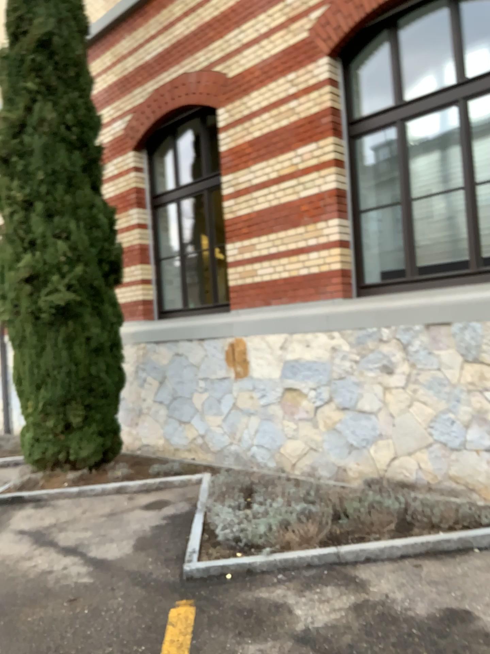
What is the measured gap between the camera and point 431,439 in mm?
4562

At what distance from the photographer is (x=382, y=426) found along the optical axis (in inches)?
192

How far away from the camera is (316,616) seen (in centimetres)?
293

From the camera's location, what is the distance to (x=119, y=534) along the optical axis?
4449mm

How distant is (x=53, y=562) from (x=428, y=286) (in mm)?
3825

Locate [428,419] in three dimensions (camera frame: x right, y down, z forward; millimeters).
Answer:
(1537, 823, 4574)

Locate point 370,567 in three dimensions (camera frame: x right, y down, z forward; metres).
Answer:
(0.78, 1.53, 3.41)

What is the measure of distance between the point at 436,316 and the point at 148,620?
3.09 metres

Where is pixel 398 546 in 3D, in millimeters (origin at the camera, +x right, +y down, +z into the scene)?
(999, 1468, 3564)

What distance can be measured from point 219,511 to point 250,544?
1.64ft

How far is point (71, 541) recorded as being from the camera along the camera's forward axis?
4395mm

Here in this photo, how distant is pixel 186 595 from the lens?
10.7 feet

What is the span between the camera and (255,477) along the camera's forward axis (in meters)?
4.70

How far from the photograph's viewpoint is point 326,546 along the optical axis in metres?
3.66

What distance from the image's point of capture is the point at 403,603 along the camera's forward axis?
2.95 metres
